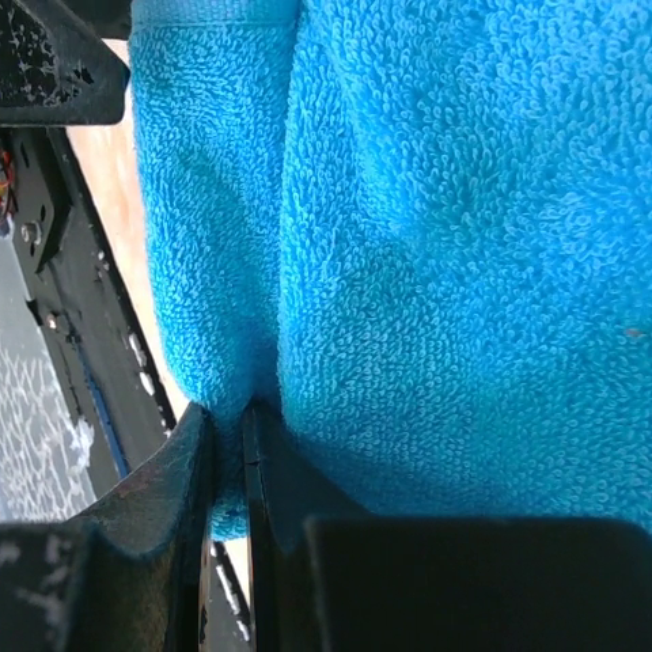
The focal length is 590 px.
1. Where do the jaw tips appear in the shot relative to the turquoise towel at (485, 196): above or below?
below
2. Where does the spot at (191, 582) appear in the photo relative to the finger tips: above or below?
below
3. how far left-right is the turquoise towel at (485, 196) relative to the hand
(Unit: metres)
right by 0.042
